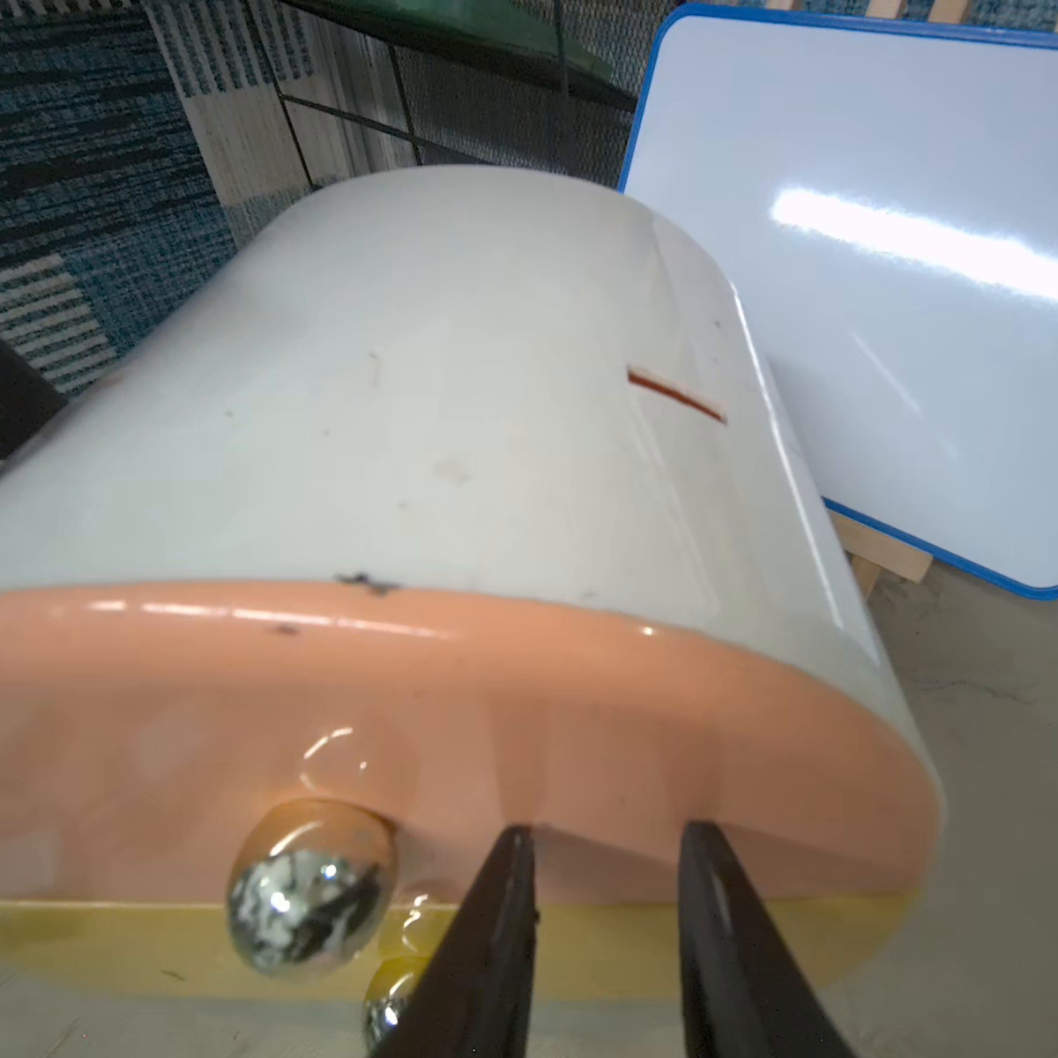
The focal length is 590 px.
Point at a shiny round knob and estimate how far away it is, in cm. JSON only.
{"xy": [315, 865], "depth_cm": 8.8}
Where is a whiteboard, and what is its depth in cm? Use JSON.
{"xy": [997, 218], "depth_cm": 27.2}
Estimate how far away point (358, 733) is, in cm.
8.3
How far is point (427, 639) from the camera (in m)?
0.07
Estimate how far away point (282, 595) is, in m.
0.07
